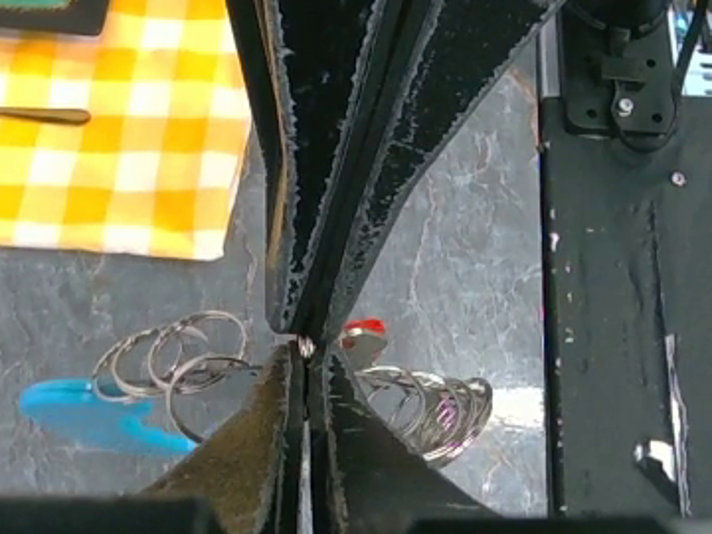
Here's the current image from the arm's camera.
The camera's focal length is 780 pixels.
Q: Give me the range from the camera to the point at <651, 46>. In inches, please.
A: I'd estimate 19.5 in.
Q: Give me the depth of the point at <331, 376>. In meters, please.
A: It's roughly 0.124 m from the lens.
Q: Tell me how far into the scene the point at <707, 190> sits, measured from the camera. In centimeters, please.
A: Its depth is about 46.9 cm.
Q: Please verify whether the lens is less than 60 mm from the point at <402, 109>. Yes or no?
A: no
